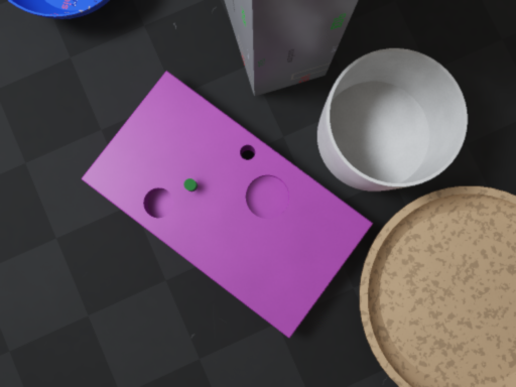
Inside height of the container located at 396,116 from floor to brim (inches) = 1.7
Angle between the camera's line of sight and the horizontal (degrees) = 85
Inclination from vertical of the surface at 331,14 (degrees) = 0
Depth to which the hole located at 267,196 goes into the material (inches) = 0.2
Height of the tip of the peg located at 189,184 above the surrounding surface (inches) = 0.3
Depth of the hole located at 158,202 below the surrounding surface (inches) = 0.4
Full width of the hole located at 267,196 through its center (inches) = 1.0
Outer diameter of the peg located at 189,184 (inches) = 0.3
